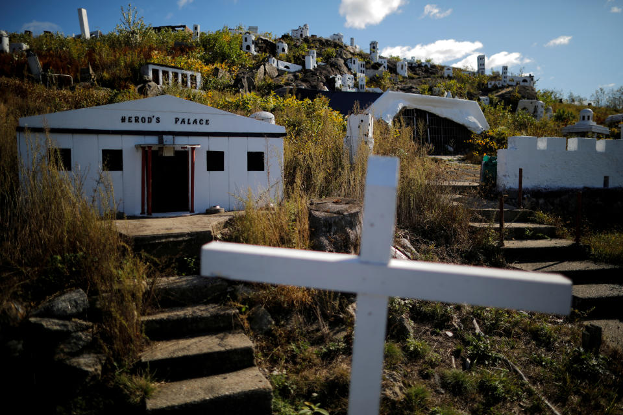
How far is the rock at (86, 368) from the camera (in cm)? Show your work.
Endpoints: (63, 370), (105, 362)
Real size ≈ 38.3 cm
Size in pixels = √((105 - 63)² + (370 - 362)²) = 43 px
Focal length ≈ 380 px
Distance from the camera = focal length · real size / size in pixels = 380 · 38.3 / 43 = 338.5 cm
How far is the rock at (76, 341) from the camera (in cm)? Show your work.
Endpoints: (61, 354), (89, 332)
Real size ≈ 33.4 cm
Size in pixels = √((89 - 61)² + (354 - 332)²) = 36 px
Distance from the camera = focal length · real size / size in pixels = 380 · 33.4 / 36 = 352.6 cm
